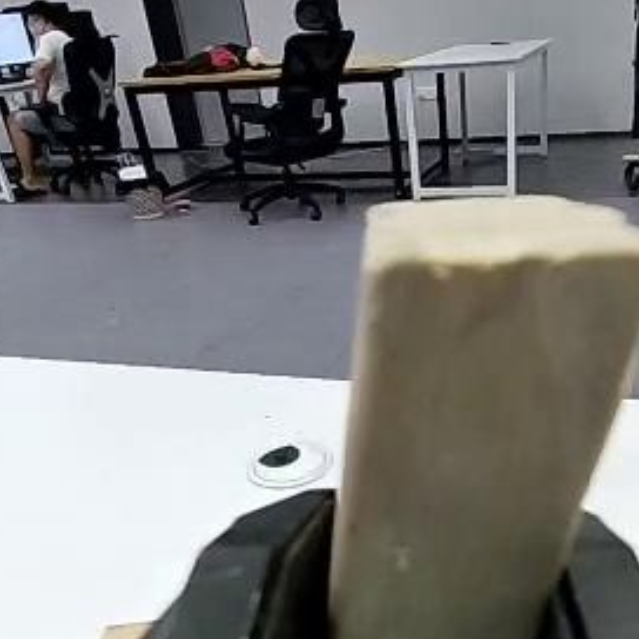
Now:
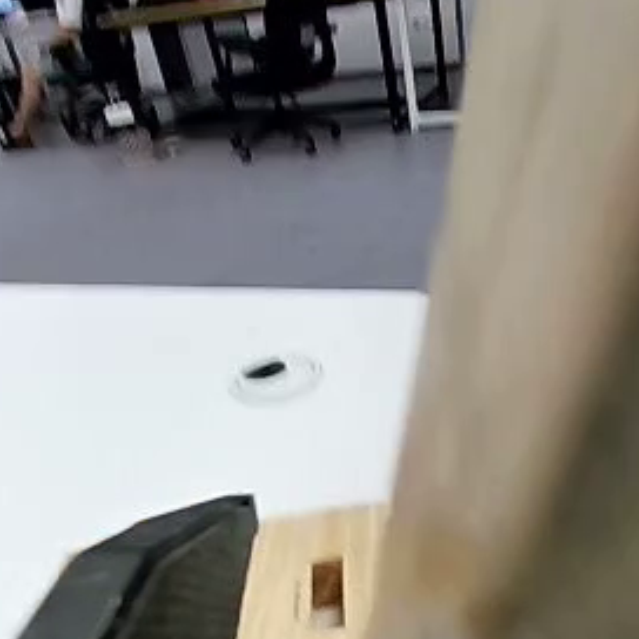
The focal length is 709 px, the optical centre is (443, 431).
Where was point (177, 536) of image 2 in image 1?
on the gripper
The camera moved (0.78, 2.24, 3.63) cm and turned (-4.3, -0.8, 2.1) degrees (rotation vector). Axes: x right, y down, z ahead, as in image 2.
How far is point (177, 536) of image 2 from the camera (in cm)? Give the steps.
Same point in image 1: it moves with the camera, so can't triangulate
Estimated depth ≈ 7.8 cm
